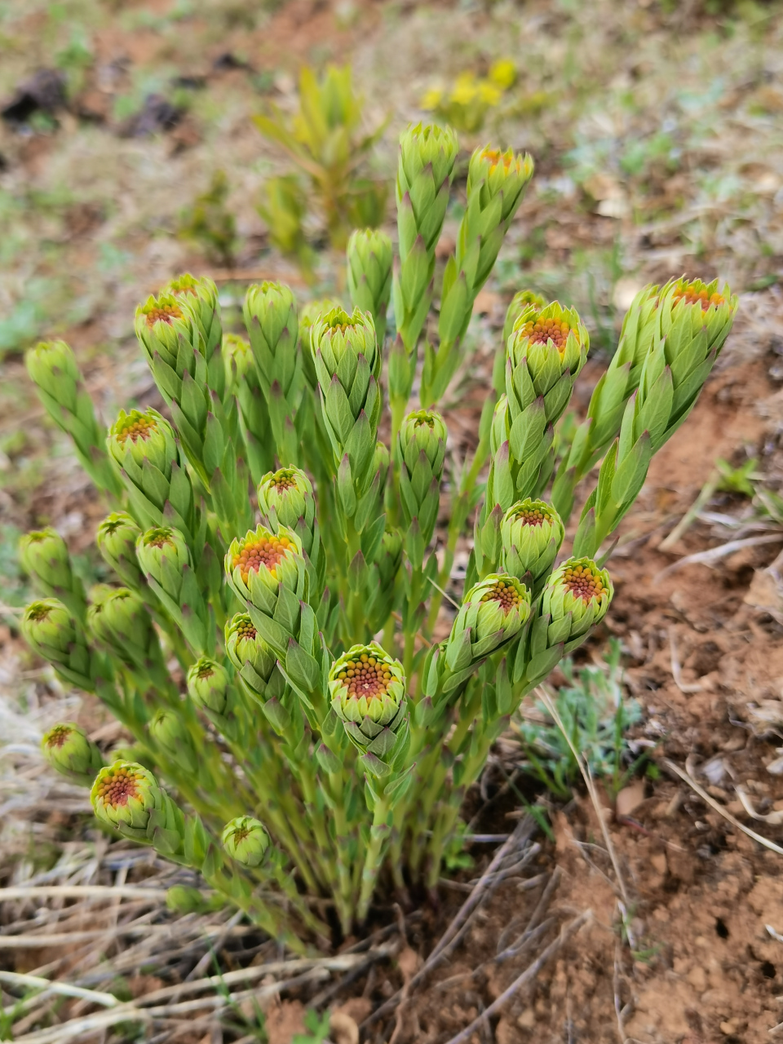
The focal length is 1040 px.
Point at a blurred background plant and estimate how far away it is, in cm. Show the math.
Position in the image: (321, 163)
Endpoints: (307, 269), (330, 65)
Apparent span = √((330 − 307)² + (269 − 65)²) = 205 px
Actual span ≈ 11.5 cm
Depth = focal length × actual span ÷ apparent span = 1040 × 11.5 ÷ 205 = 58.3 cm
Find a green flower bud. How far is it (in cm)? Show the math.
Position in the image: (350, 385)
Endpoints: (338, 308), (362, 489)
Apparent span = √((362 − 338)² + (489 − 308)²) = 183 px
Actual span ≈ 4.4 cm
Depth = focal length × actual span ÷ apparent span = 1040 × 4.4 ÷ 183 = 25.0 cm
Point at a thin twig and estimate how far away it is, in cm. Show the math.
Position in the image: (591, 790)
Endpoints: (541, 686), (629, 905)
Apparent span = √((629 − 541)² + (905 − 686)²) = 236 px
Actual span ≈ 7.7 cm
Depth = focal length × actual span ÷ apparent span = 1040 × 7.7 ÷ 236 = 33.9 cm
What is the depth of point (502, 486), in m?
0.259
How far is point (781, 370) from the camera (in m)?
0.424
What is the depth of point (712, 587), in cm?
38.1
